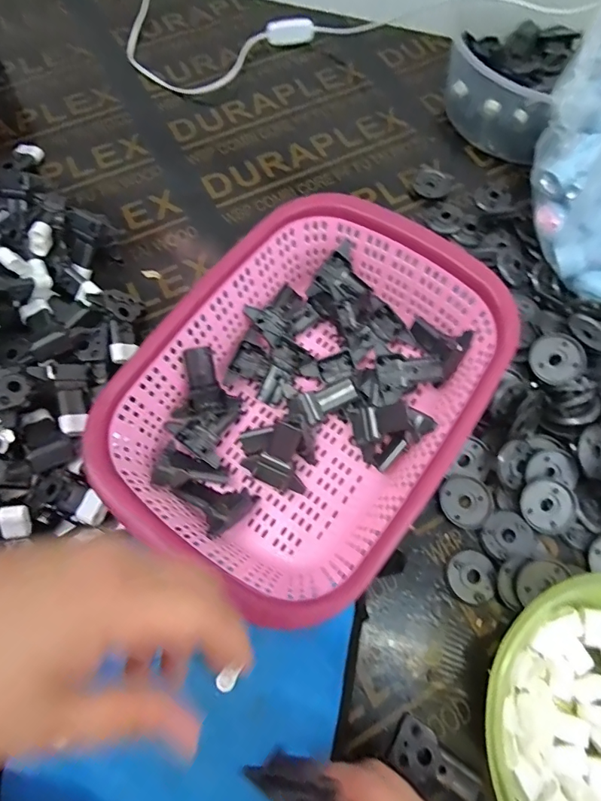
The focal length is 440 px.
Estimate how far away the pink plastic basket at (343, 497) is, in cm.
35.9
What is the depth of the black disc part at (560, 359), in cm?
38.2
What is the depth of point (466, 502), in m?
0.367
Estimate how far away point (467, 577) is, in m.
0.348
